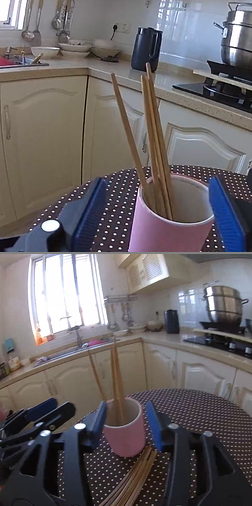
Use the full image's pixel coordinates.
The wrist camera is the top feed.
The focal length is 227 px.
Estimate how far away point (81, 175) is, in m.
1.150
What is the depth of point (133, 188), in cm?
37.6
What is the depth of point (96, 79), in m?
0.954
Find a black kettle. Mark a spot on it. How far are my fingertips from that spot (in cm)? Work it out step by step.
Where the fingertips would meet: at (155, 182), depth: about 13.1 cm
Black kettle: at (146, 49), depth: about 108.1 cm
Ahead = object depth - fingertip depth = 108.1 - 13.1 = 95.0 cm
Right of the fingertips: about -4.6 cm
Down from the fingertips: about -40.5 cm
Straight-line distance = sqrt(ahead^2 + right^2 + down^2) = sqrt(95.0^2 + (-4.6)^2 + (-40.5)^2) = 103.4 cm
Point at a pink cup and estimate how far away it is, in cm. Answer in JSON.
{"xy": [166, 242], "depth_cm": 18.5}
